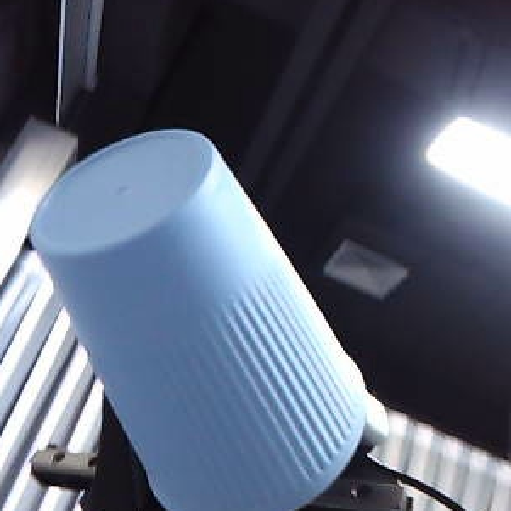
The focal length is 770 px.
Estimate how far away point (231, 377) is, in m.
0.220
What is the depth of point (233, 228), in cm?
22.2
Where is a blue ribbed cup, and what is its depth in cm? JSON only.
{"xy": [231, 382], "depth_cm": 22.0}
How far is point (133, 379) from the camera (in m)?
0.227
